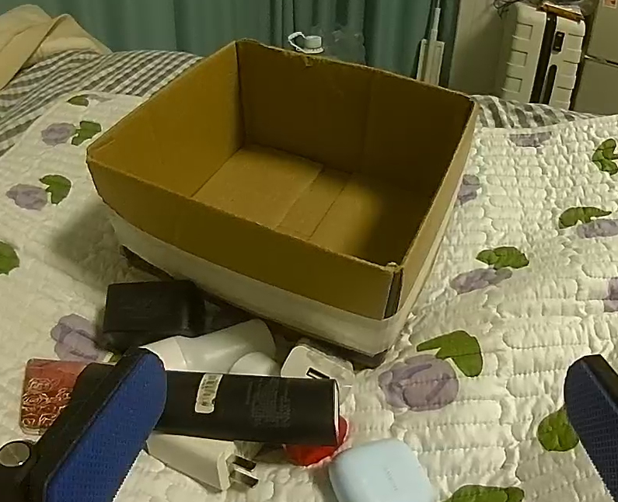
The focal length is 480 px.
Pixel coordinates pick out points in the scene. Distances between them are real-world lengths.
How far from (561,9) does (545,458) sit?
1.681 metres

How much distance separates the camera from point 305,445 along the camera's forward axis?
22.9 centimetres

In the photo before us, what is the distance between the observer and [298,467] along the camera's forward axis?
241mm

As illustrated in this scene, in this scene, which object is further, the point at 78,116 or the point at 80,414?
the point at 78,116

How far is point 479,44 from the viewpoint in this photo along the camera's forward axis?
192.6cm

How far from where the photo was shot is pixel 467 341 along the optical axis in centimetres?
28.9

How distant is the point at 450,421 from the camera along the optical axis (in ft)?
0.840

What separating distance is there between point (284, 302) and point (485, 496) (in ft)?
0.530

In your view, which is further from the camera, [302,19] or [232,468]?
[302,19]

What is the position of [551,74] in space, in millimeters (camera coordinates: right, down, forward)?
(872, -639, 1494)

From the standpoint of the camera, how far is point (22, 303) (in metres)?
0.319

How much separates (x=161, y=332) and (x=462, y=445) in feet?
0.646

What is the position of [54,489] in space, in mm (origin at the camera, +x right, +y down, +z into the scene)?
(-42, 38, 62)

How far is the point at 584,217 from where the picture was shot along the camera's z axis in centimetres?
36.6

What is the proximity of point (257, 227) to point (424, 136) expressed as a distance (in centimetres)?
19.1

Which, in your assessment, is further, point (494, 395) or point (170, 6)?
point (170, 6)

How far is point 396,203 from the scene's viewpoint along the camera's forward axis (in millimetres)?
409

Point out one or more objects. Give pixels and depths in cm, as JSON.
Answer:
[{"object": "pale blue earbud case", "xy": [382, 485], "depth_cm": 21.8}, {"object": "black tube", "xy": [252, 405], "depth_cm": 23.3}, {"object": "red patterned card", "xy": [45, 392], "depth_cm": 25.4}, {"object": "black pouch", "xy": [146, 304], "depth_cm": 31.1}, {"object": "empty cardboard box", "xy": [252, 228], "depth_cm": 25.4}]
